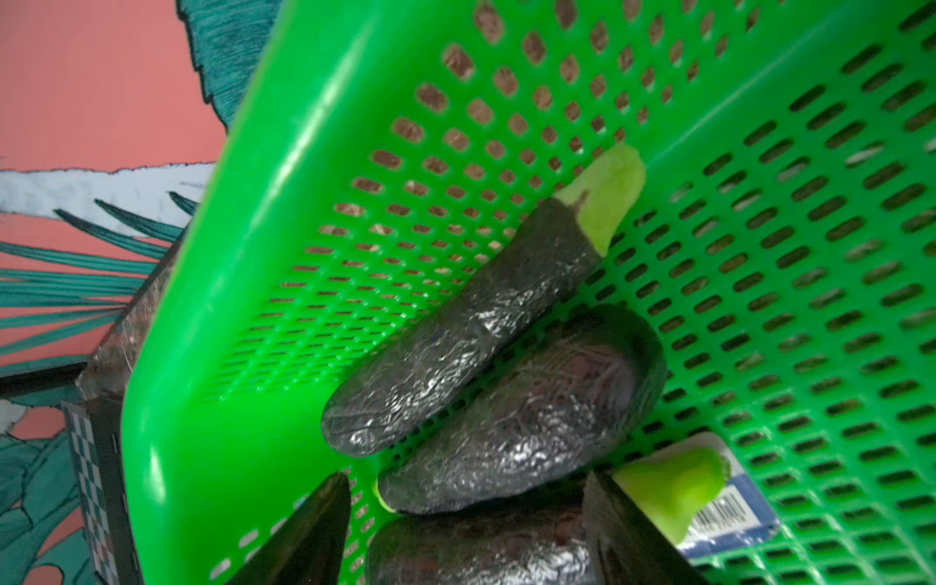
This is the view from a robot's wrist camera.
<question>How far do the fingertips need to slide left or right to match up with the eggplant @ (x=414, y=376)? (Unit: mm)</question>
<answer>Left by 20 mm.</answer>
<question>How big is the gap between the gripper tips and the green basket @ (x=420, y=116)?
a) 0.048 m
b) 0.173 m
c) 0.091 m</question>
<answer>c</answer>
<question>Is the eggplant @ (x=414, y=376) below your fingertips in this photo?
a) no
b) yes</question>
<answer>a</answer>
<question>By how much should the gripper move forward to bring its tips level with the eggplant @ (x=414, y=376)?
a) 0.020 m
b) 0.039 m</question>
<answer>b</answer>
